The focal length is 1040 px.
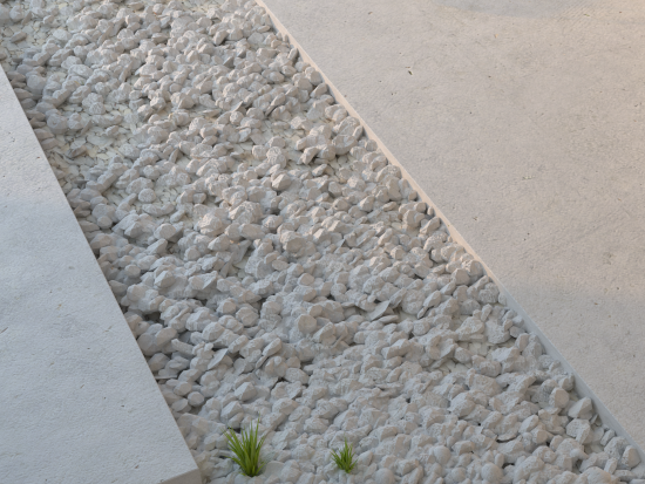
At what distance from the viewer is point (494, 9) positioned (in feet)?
10.9

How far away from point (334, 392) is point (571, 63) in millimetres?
1371

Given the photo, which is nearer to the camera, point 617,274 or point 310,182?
point 617,274

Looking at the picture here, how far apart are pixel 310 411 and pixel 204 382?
0.25m

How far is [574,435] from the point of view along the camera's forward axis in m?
2.14

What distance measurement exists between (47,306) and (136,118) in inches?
34.0

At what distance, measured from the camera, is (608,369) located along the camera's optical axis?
2.21m

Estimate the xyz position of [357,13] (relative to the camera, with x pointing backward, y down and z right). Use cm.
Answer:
(-333, -69, 10)

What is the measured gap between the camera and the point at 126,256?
2.53 m

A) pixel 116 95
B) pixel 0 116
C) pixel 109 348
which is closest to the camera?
pixel 109 348

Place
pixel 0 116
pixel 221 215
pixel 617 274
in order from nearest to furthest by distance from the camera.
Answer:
pixel 617 274 → pixel 221 215 → pixel 0 116

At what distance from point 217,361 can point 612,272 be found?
3.09 ft

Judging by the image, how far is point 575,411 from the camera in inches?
85.1

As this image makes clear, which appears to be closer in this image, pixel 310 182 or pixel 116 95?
pixel 310 182

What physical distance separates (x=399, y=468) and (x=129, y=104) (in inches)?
60.0

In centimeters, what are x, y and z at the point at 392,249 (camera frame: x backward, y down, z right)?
(-256, 2, 17)

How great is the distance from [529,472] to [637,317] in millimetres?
504

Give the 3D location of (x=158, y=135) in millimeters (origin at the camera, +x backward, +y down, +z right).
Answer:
(-2947, -289, -452)

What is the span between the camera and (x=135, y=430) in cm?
205

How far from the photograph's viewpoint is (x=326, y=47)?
3.19m

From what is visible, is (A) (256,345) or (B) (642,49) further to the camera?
(B) (642,49)

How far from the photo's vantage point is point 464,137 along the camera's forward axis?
9.33ft

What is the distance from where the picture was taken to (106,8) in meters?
3.45
